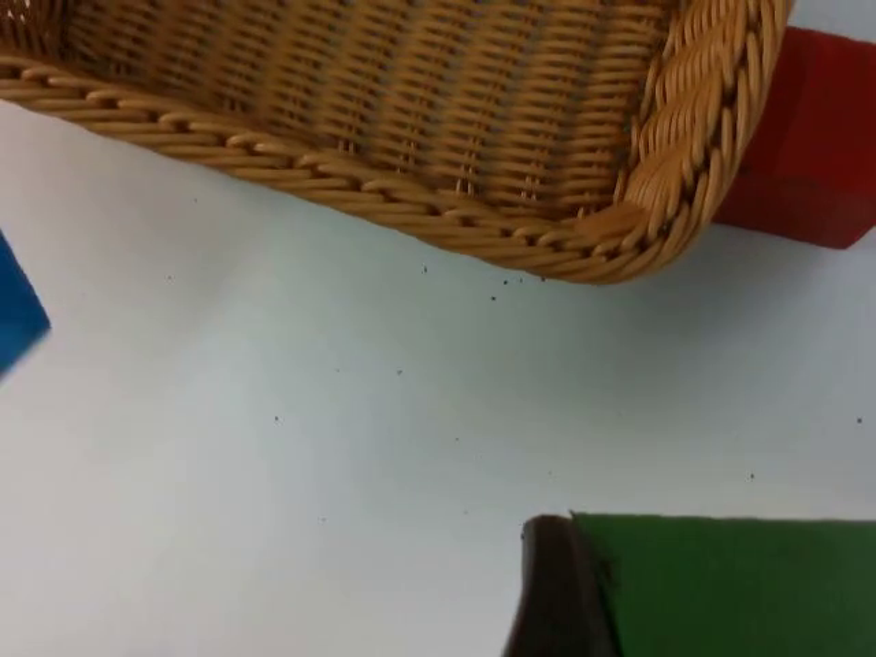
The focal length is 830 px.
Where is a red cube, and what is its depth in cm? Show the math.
Position in the image: (808, 137)
Opposite edges: (791, 238), (836, 36)
Size in the image = √((836 - 791)² + (238 - 36)²) = 207 px
Actual size ≈ 6.6 cm
Depth = focal length · actual size / size in the image = 830 · 6.6 / 207 = 26.5 cm
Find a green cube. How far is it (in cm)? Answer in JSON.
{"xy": [726, 582], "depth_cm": 10.3}
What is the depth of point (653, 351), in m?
0.294
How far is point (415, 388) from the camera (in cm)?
30.2
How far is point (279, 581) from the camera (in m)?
0.296
